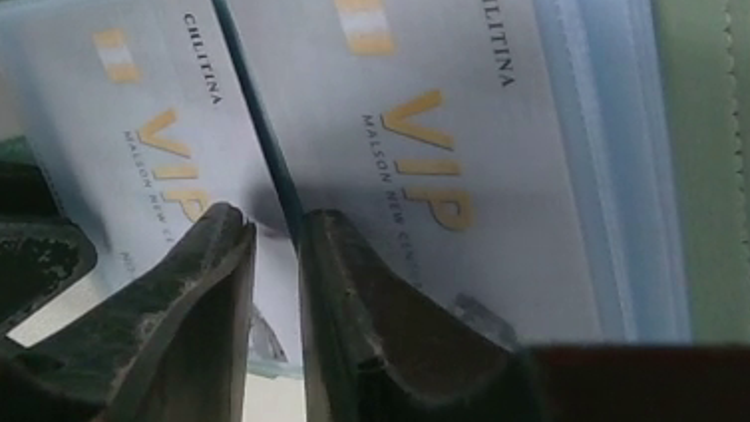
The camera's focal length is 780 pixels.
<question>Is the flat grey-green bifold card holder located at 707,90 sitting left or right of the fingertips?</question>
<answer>right</answer>
